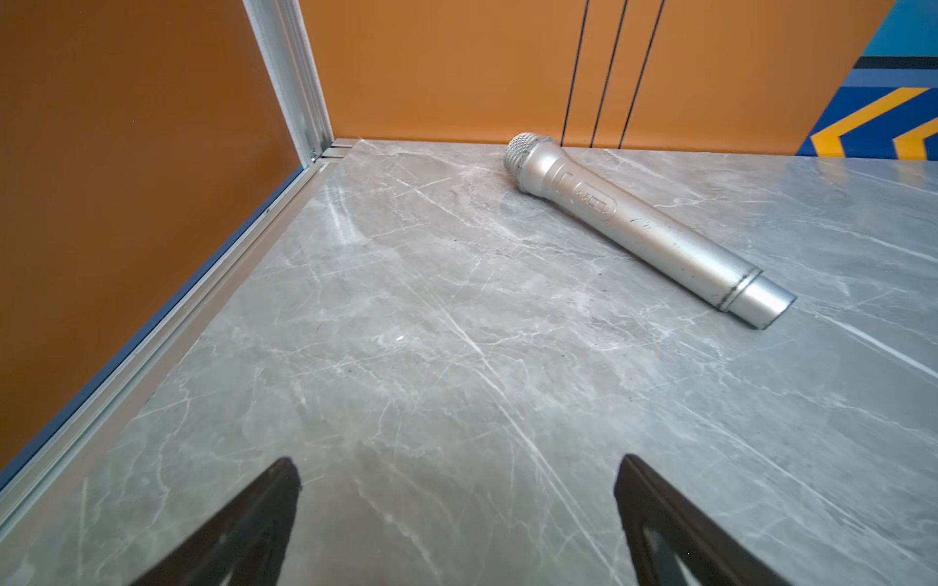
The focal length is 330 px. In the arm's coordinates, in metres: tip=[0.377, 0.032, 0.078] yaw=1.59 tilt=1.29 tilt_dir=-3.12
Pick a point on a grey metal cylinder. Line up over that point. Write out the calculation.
Grey metal cylinder: pixel (728, 282)
Where the gripper would land: (460, 532)
Error right in the image ≈ 0.164 m
Error up in the image ≈ 0.113 m
Image right, in the arm's axes = (cos(yaw), sin(yaw)) = (cos(1.59), sin(1.59)) = (-0.019, 1.000)
Image up, in the arm's axes = (-sin(yaw), cos(yaw)) = (-1.000, -0.019)
Move = error right × image right + error up × image up = 0.164 × (-0.019, 1.000) + 0.113 × (-1.000, -0.019) = (-0.116, 0.162) m
Target = tip + move = (0.377, 0.032) + (-0.116, 0.162) = (0.261, 0.194) m
Length of the move = √((-0.116)² + 0.162²) = 0.199 m
Lined up already (within 0.02 m)? 0.199 ≥ 0.02, so no
